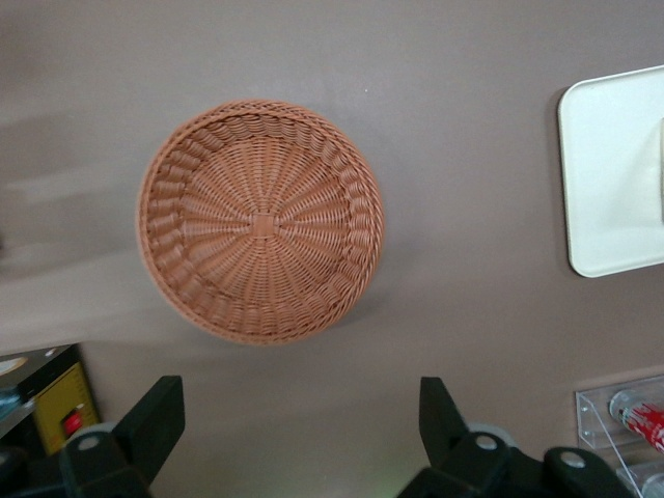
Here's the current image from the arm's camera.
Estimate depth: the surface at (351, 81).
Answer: 19.9 inches
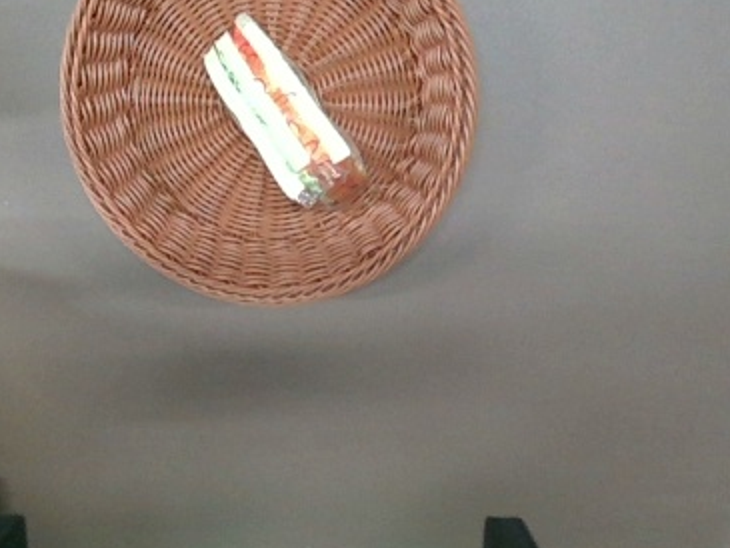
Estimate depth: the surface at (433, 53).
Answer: 22.4 inches
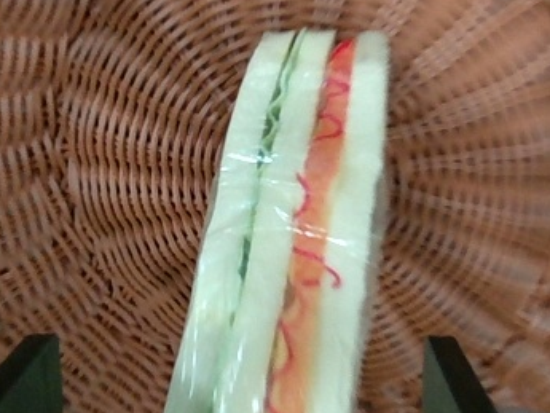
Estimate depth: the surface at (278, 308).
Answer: 7.0 inches
